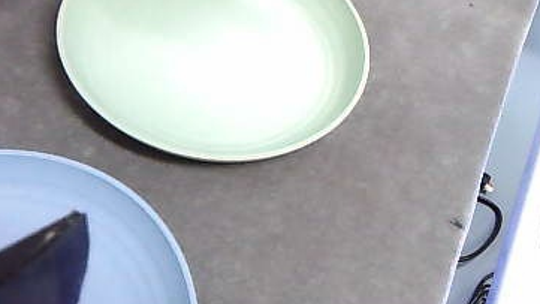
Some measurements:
- What forward advance puts the fingertips level with the blue plate @ column 21, row 214 (meters)?
= 0.205
- I need the approach-axis distance from the fingertips to the green plate @ column 208, row 48. Measure in meters.
= 0.337
- how much do we shift the wrist sideways to center the fingers on the blue plate @ column 21, row 214
Measure in meters. Positive means right.
= -0.155
